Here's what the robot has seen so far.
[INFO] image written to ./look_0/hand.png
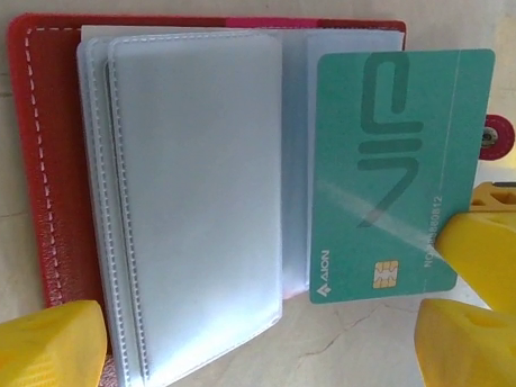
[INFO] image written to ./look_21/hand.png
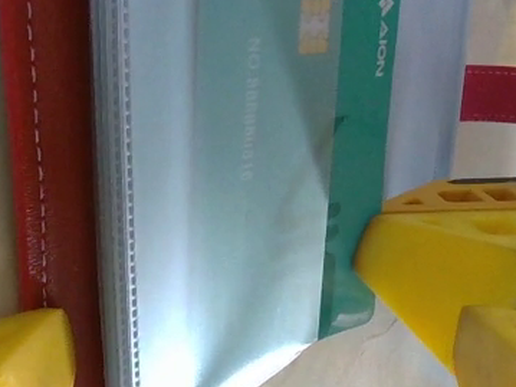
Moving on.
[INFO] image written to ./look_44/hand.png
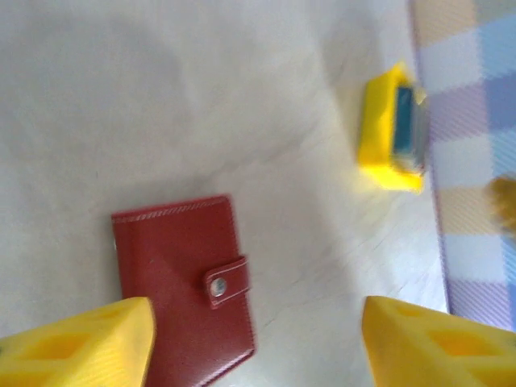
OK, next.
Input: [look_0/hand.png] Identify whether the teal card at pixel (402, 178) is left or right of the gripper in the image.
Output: It's right for the teal card at pixel (402, 178).
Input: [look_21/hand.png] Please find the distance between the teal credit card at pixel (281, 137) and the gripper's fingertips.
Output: roughly 0.036 m
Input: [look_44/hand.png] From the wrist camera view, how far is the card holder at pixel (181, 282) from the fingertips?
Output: 0.091 m, roughly.
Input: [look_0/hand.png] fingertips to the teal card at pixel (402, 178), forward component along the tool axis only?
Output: 0.054 m.
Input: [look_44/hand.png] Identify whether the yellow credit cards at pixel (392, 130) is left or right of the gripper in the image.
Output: That's right.
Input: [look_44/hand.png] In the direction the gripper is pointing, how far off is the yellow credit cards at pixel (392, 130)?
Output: About 0.270 m, forward only.
